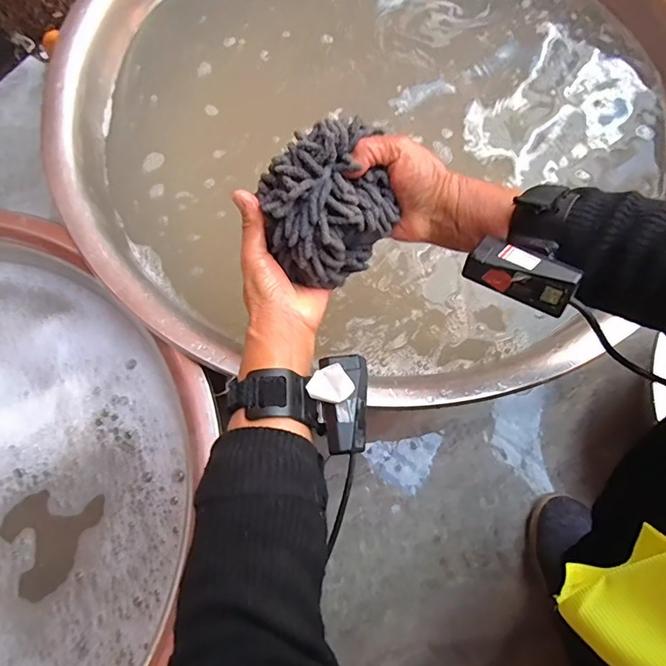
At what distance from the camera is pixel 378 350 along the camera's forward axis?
18.33 inches

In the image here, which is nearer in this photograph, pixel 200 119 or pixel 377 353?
pixel 377 353

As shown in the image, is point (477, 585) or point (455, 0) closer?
point (477, 585)

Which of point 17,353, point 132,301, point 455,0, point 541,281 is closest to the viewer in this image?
point 541,281

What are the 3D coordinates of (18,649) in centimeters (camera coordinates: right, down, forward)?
(-28.2, 28.4, 41.7)

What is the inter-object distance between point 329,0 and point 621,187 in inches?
17.67

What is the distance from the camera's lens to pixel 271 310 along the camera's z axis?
0.356m

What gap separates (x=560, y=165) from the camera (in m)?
0.539

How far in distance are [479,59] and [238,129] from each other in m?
0.321

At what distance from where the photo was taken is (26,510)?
0.452 m

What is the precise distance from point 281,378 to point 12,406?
33.7 centimetres

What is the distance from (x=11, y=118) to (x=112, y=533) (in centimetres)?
70.9

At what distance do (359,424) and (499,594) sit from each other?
365 mm

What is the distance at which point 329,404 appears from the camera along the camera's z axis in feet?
1.068

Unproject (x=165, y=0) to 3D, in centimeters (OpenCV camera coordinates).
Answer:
(-23.1, -45.8, 64.0)

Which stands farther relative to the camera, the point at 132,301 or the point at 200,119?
the point at 200,119

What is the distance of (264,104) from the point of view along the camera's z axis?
22.78 inches

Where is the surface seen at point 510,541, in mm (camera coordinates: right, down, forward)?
(213, 251, 559)

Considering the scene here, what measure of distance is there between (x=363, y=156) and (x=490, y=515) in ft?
1.492

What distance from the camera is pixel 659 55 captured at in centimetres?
56.4

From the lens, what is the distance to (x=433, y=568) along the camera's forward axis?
0.553 m

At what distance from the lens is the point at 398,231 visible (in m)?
0.371

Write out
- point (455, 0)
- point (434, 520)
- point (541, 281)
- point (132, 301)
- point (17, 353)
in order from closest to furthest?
point (541, 281)
point (132, 301)
point (17, 353)
point (434, 520)
point (455, 0)
